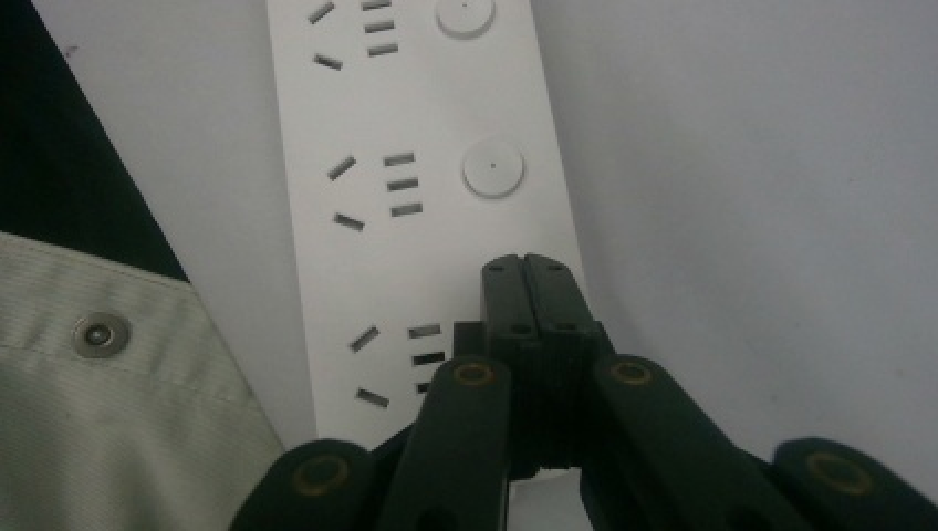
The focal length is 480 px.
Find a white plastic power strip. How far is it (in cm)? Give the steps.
Position in the image: (428, 186)
Edges: (295, 226), (565, 194)
Size in pixels = √((565 - 295)² + (226 - 194)²) = 272 px
Real size ≈ 6.6 cm
Distance from the camera = focal length · real size / size in pixels = 480 · 6.6 / 272 = 11.6 cm
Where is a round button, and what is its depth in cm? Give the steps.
Position in the image: (494, 162)
Edges: (463, 168), (523, 168)
Size in pixels = 523 - 463 = 60 px
Real size ≈ 1.4 cm
Distance from the camera = focal length · real size / size in pixels = 480 · 1.4 / 60 = 11.2 cm
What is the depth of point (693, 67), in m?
0.15
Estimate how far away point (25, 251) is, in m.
0.18
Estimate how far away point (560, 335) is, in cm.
7.2
